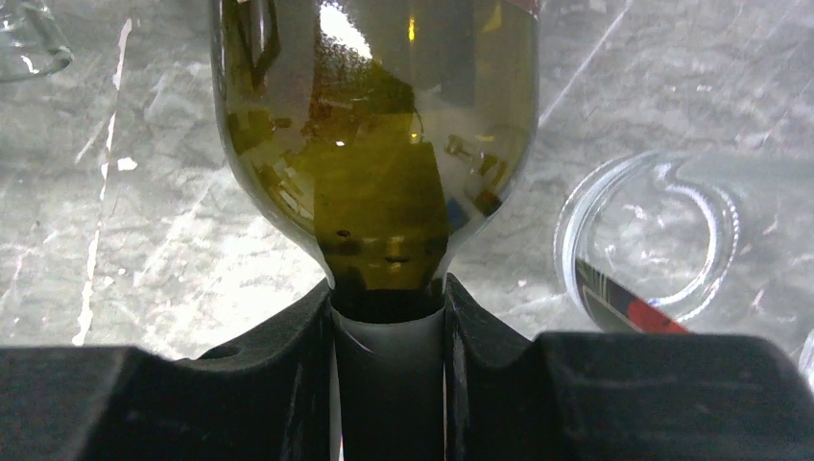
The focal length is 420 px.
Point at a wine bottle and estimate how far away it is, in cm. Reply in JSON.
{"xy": [360, 82], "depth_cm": 7.1}
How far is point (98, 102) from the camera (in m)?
0.188
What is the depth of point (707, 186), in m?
0.210
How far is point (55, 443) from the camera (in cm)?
3.1
